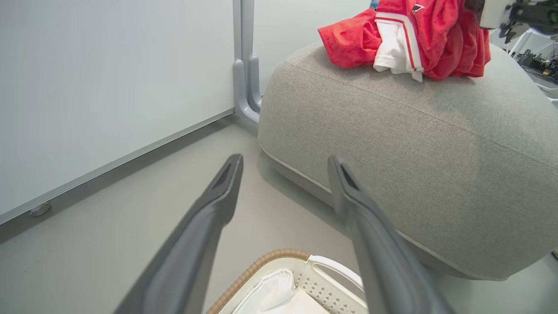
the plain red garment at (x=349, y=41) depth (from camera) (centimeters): 33
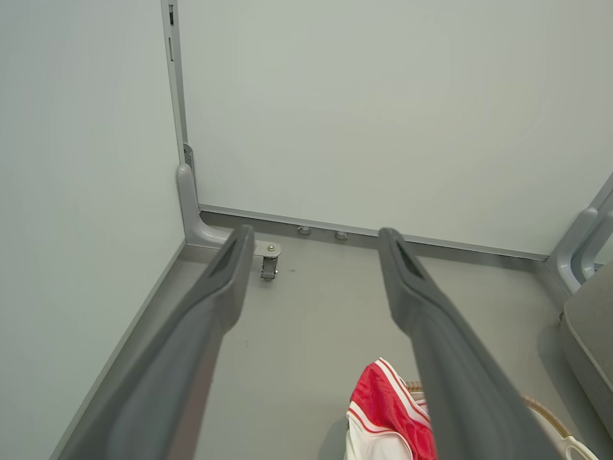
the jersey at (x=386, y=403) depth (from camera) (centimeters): 36
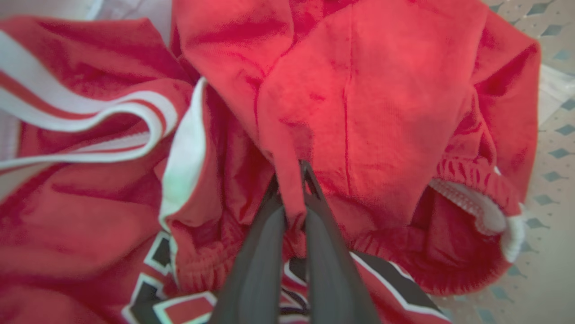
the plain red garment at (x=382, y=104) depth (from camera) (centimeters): 9
